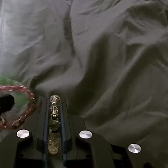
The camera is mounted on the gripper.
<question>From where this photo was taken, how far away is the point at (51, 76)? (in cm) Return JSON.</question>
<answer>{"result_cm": 20.2}</answer>
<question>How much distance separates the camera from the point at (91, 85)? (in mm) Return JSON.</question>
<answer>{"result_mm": 155}</answer>
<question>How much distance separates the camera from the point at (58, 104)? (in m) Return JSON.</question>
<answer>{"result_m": 0.116}</answer>
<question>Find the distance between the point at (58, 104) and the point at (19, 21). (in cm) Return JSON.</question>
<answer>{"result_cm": 24.5}</answer>
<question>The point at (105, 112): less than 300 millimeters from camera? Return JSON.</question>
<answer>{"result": true}</answer>
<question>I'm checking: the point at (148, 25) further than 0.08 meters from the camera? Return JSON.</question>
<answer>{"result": true}</answer>
